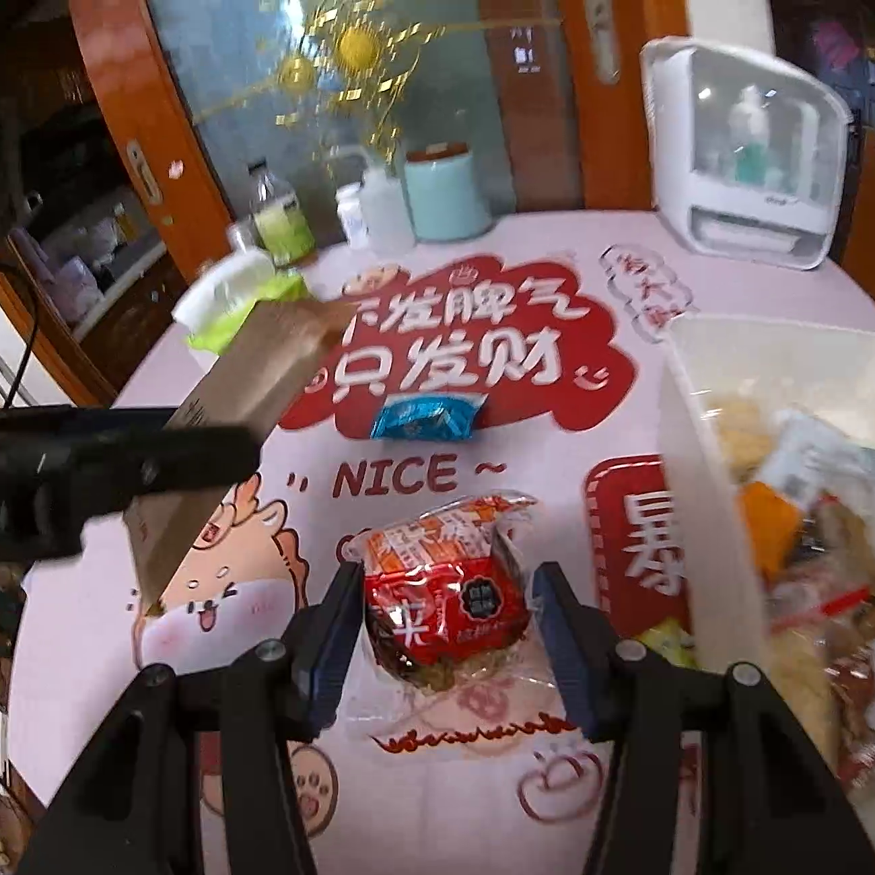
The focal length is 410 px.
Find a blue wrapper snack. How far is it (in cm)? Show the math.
Location: (428, 421)
Edge pixels: (427, 440), (428, 393)
Size in the image = √((428 - 427)² + (440 - 393)²) = 47 px
Physical size ≈ 3.6 cm
Distance = focal length × physical size / size in the image = 410 × 3.6 / 47 = 31.4 cm
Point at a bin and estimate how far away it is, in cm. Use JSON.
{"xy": [704, 485], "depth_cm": 17.1}
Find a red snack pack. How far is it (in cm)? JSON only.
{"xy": [448, 593], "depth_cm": 9.5}
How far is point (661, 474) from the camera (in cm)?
25.1
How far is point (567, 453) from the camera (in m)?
0.276
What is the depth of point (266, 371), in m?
0.120
